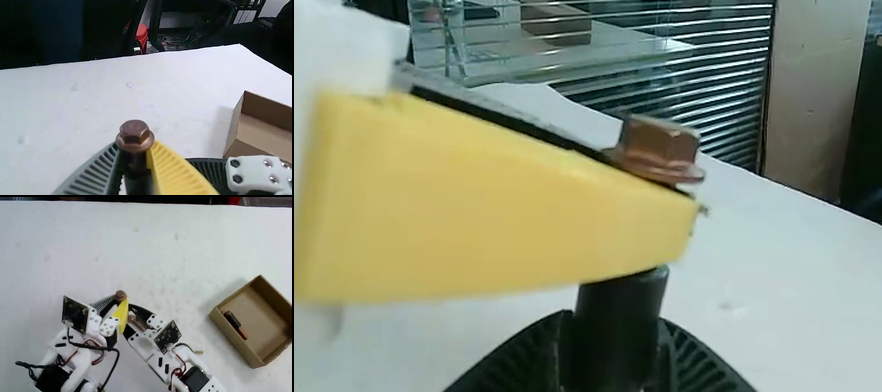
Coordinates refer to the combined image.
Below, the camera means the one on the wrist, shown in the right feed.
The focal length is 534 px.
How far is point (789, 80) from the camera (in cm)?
151.8
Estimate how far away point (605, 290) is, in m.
0.117
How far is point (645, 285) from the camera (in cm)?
11.7
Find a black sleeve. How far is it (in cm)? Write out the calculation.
Position in the image: (614, 356)
Edge pixels: (561, 335), (658, 348)
Size in pixels = sqrt((658 - 561)^2 + (348 - 335)^2) = 98 px
Physical size ≈ 2.3 cm
Depth = focal length * physical size / size in pixels = 534 * 2.3 / 98 = 12.5 cm
